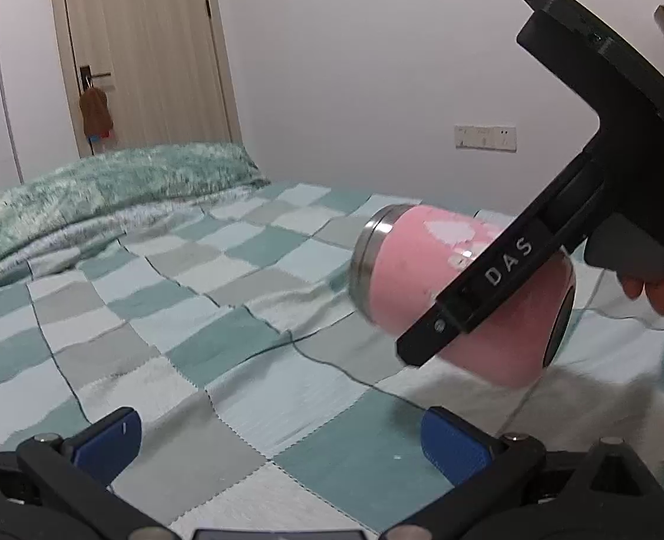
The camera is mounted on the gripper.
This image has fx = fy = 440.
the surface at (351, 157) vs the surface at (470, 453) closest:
the surface at (470, 453)
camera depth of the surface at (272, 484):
0.248 meters
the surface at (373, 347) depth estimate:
0.382 meters
